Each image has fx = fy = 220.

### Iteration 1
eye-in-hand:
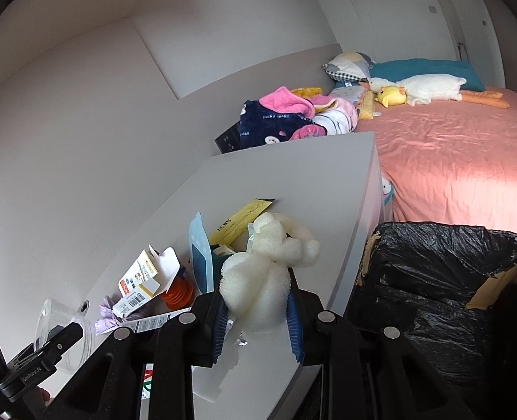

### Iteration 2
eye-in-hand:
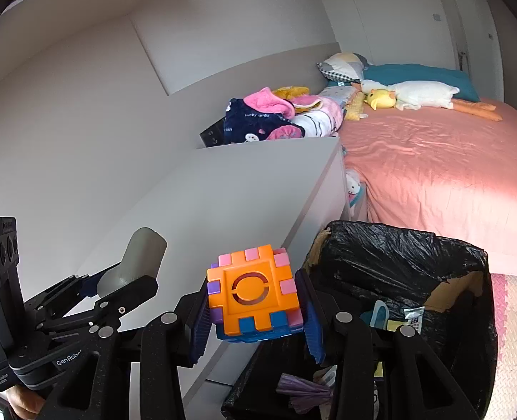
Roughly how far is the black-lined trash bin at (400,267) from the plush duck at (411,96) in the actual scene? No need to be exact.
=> 1360 mm
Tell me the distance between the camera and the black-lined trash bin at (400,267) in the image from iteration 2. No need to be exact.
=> 331 mm
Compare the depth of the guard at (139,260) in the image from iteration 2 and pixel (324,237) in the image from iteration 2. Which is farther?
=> pixel (324,237) in the image from iteration 2
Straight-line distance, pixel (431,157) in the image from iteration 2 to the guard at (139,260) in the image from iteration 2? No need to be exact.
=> 1026 mm
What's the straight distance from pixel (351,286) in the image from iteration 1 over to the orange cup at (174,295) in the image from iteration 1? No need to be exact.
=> 223 mm
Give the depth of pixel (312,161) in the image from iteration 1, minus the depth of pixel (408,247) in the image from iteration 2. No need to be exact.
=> 81 mm
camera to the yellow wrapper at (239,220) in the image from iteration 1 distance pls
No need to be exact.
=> 307 mm
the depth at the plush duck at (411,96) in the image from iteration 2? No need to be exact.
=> 1052 mm
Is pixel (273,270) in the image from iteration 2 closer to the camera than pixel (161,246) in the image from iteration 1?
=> yes
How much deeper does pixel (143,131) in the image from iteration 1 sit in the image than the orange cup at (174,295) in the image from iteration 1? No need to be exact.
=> 270 mm
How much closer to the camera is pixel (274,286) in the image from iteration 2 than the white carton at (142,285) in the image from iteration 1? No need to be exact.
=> 118 mm
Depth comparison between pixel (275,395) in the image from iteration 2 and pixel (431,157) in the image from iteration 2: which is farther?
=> pixel (431,157) in the image from iteration 2
